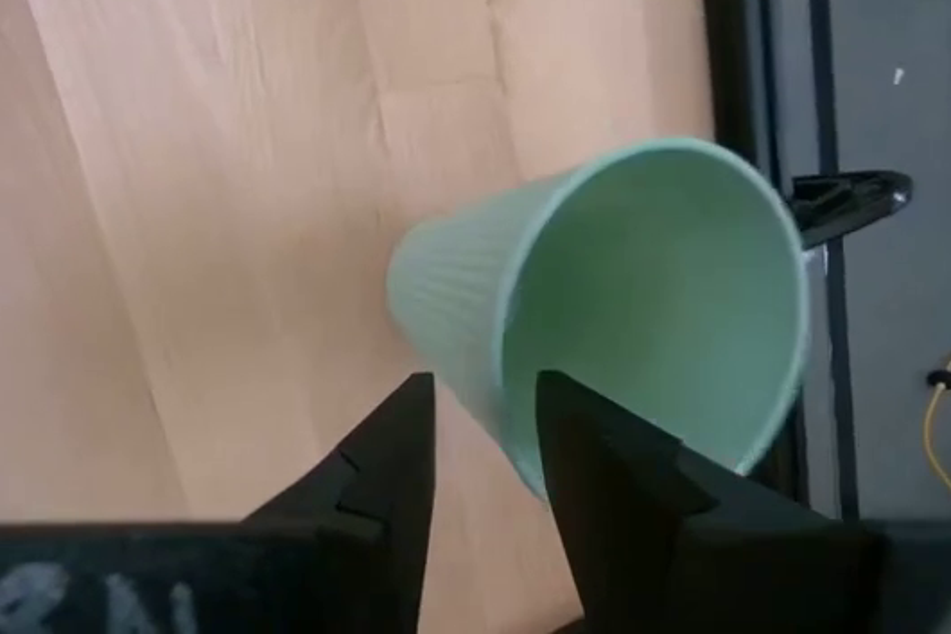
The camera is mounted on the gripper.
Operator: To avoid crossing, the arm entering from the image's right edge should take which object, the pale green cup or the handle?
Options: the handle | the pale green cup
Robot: the handle
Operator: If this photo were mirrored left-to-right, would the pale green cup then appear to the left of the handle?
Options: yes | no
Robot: no
